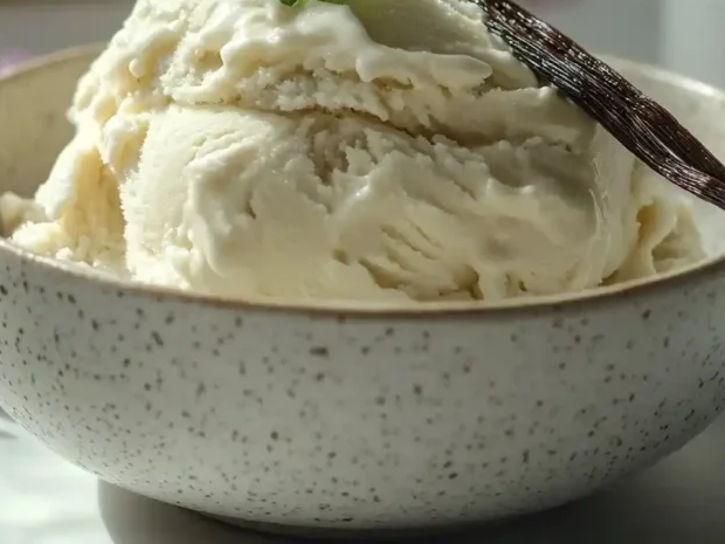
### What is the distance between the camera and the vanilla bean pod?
36.6 centimeters

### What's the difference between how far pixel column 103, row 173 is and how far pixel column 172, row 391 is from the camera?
6.4 centimeters

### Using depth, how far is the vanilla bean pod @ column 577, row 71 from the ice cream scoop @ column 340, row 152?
4.0 centimeters

